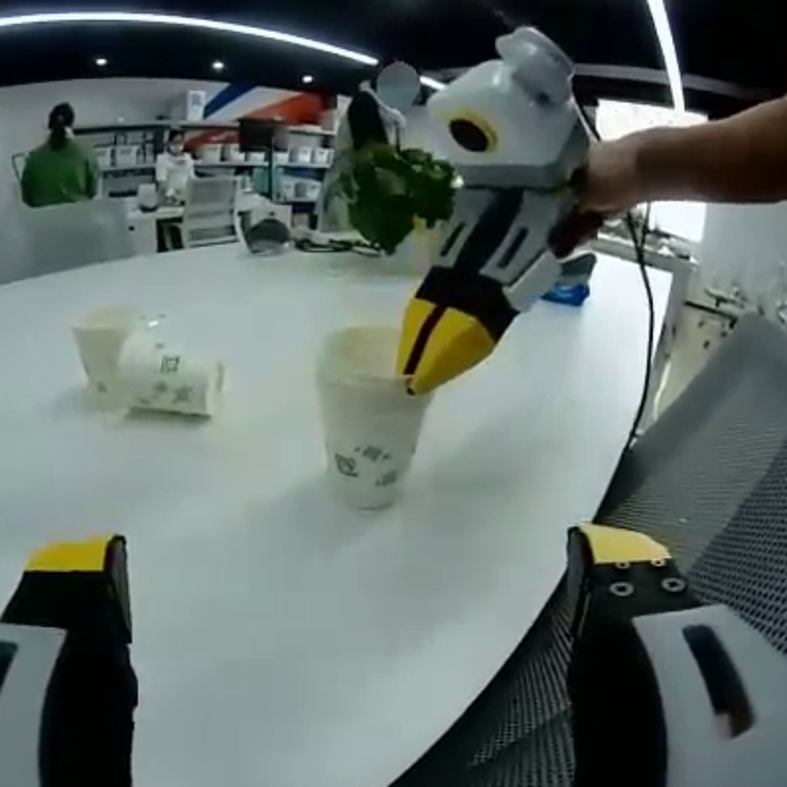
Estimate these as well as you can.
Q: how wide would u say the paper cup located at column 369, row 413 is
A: approx. 58mm
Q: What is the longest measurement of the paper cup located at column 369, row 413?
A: approx. 118mm
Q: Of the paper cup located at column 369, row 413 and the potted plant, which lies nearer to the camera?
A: the paper cup
